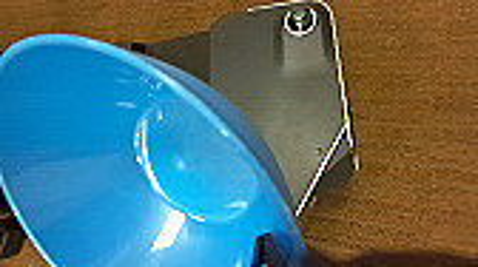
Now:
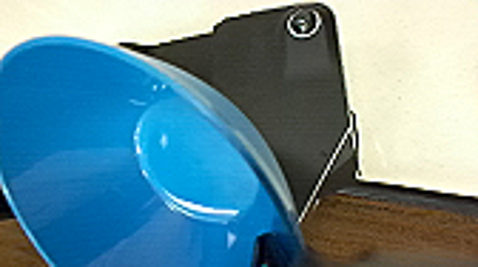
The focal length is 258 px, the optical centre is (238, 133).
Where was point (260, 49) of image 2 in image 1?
[257, 47]
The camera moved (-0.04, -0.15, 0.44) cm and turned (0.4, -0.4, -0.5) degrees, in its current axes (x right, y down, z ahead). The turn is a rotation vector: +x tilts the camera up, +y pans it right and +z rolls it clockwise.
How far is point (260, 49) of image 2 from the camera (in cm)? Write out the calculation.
Same point in image 1: (257, 47)
Lens distortion: small
Corrected for the turn = (257, 47) rotated by (-0.4, 0.4, 0.5) degrees = (260, 49)
Shift in x = 260 - 260 = 0 px, too small to triangulate
Depth ~ 46.7 cm
